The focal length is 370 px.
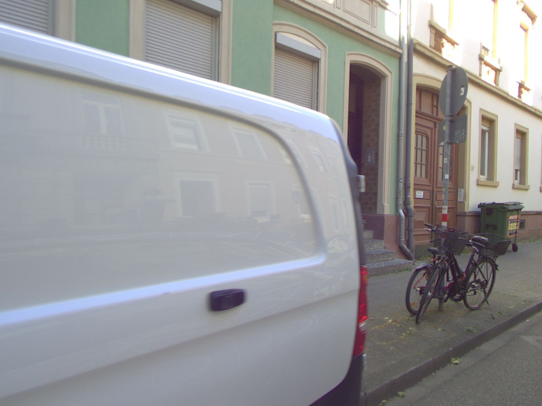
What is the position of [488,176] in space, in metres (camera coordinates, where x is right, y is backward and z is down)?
(6.72, -11.06, -0.80)

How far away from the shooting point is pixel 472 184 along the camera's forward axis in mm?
9910

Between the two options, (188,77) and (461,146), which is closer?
(188,77)

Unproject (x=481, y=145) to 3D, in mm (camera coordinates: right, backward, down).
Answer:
(6664, -11306, -1744)

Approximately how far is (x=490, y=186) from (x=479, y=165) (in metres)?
0.97

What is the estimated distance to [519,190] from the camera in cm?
1212

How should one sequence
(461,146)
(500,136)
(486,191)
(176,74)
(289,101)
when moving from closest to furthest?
(176,74) → (289,101) → (461,146) → (486,191) → (500,136)

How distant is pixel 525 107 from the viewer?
12.4 m

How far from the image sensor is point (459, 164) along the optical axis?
34.0 ft

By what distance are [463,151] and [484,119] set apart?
1.75 meters

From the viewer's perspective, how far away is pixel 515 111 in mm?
11851

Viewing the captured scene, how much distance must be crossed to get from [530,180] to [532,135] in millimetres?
1566

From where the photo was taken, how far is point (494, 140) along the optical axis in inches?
433

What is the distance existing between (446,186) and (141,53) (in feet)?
32.0

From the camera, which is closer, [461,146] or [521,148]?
[461,146]

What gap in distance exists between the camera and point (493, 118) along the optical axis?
11030mm

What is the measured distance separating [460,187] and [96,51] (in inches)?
410

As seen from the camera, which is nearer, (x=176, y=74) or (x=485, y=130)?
(x=176, y=74)

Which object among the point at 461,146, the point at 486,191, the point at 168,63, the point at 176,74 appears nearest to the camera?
the point at 168,63

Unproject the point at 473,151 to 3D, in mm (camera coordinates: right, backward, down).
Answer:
(5546, -9836, -1363)

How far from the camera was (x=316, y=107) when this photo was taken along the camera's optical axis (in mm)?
1574

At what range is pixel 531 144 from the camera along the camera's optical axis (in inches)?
499

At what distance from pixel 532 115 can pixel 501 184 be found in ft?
12.3
